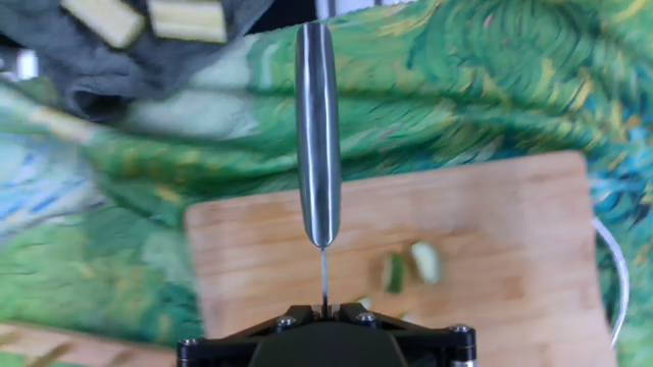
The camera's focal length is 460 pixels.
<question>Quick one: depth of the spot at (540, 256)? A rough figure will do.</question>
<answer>About 39 centimetres.</answer>
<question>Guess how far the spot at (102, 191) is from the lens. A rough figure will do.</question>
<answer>About 38 centimetres.</answer>
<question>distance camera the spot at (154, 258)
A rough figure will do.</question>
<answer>About 38 centimetres.</answer>
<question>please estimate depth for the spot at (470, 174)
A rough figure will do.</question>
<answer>About 39 centimetres.</answer>
